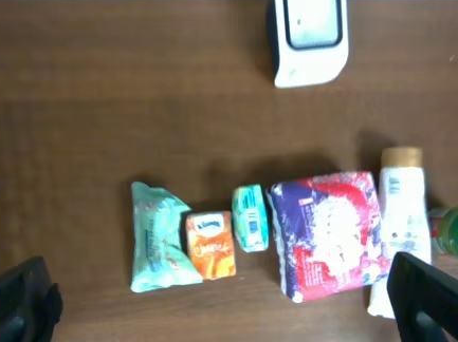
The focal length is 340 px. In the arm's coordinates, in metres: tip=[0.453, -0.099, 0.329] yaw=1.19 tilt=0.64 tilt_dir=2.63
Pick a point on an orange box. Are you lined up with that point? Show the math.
Orange box: pixel (207, 226)
Going straight down, the gripper lands at: (195, 227)
Error right in the picture ~ 0.015 m
Error up in the picture ~ 0.001 m
Picture right, in the arm's axes = (cos(yaw), sin(yaw)) = (cos(1.19), sin(1.19)) = (0.372, 0.928)
Picture up, in the arm's axes = (-sin(yaw), cos(yaw)) = (-0.928, 0.372)
Move = error right * picture right + error up * picture up = 0.015 * (0.372, 0.928) + 0.001 * (-0.928, 0.372) = (0.005, 0.014) m
New position = tip + move = (0.453, -0.099) + (0.005, 0.014) = (0.458, -0.085) m
Length of the move = sqrt(0.005**2 + 0.014**2) = 0.015 m
Lined up (within 0.02 m)? 0.015 < 0.02, so yes
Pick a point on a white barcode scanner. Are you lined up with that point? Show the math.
White barcode scanner: pixel (307, 16)
Going straight down, the gripper lands at: (195, 227)
Error right in the picture ~ 0.127 m
Error up in the picture ~ 0.250 m
Picture right, in the arm's axes = (cos(yaw), sin(yaw)) = (cos(1.19), sin(1.19)) = (0.372, 0.928)
Picture up, in the arm's axes = (-sin(yaw), cos(yaw)) = (-0.928, 0.372)
Move = error right * picture right + error up * picture up = 0.127 * (0.372, 0.928) + 0.250 * (-0.928, 0.372) = (-0.185, 0.211) m
New position = tip + move = (0.453, -0.099) + (-0.185, 0.211) = (0.268, 0.112) m
Length of the move = sqrt((-0.185)**2 + 0.211**2) = 0.281 m
Lined up (within 0.02 m)? 0.281 >= 0.02, so no
